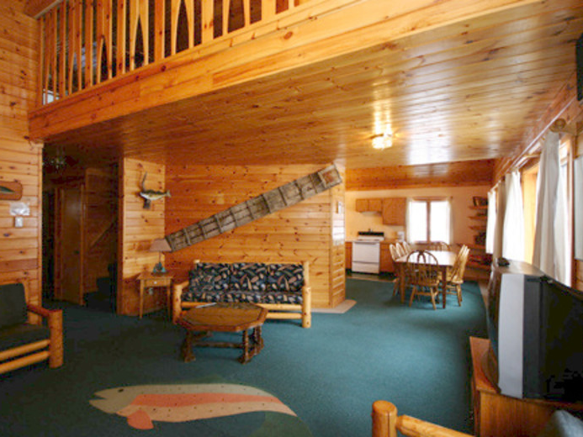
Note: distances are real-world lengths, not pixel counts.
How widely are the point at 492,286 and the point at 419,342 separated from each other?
2.17 m

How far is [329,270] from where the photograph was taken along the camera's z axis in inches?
203

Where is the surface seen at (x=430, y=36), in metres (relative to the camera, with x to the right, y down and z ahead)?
(0.69, -0.91, 1.61)

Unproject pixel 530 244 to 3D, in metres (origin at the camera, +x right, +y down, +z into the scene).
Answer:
(3.12, 0.33, 4.25)

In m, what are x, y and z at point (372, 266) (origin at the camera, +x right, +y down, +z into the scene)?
(2.04, 1.23, 8.17)

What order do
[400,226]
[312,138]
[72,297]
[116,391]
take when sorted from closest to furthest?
[116,391] < [312,138] < [72,297] < [400,226]

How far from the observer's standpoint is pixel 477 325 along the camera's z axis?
14.2 ft

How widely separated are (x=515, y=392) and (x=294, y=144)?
3242mm

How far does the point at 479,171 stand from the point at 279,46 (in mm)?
6943

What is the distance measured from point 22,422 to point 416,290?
18.3ft

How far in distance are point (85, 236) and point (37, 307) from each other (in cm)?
257

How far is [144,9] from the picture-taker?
2.62m

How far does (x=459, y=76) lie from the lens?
2104 mm

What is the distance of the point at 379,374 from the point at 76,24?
4.50 metres

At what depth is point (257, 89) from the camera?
7.49ft

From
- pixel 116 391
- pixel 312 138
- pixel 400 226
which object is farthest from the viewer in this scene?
pixel 400 226

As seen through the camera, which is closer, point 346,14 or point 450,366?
point 346,14

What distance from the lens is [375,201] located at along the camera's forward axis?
8.52m

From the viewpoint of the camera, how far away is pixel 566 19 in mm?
1492

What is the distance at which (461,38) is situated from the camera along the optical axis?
5.39ft

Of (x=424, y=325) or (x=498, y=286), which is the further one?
(x=424, y=325)

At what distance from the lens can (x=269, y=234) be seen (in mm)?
5255

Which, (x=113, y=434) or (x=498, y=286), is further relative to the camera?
(x=113, y=434)
